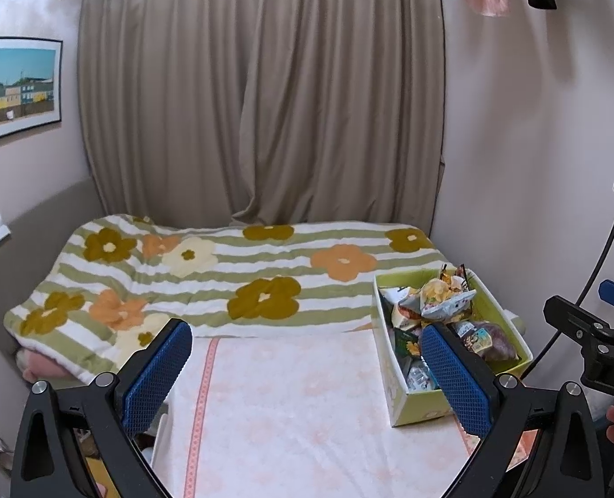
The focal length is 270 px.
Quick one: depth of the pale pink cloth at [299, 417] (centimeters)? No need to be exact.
It's about 41 centimeters away.
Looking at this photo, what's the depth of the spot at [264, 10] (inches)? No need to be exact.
The depth is 38 inches.
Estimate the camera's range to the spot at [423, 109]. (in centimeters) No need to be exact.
It's roughly 130 centimeters from the lens.
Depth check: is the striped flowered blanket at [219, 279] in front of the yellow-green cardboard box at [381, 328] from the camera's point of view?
Nope
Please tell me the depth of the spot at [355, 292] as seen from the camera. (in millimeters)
Maybe 1014 millimeters.
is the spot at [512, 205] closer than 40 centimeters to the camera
Nope
